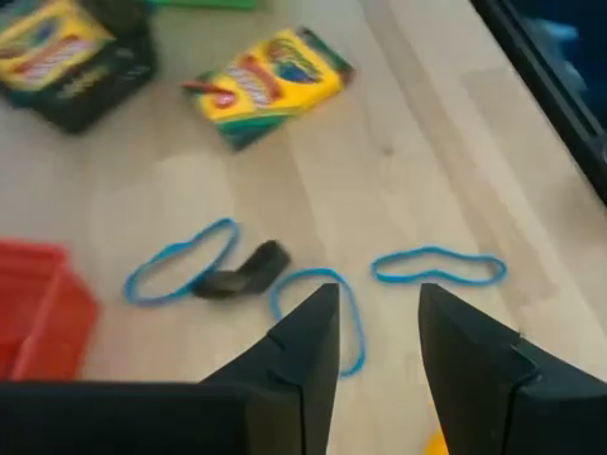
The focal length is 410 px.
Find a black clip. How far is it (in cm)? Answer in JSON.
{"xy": [244, 271], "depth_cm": 23.5}
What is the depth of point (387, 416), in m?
0.218
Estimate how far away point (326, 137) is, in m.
0.296
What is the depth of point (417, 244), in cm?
26.0
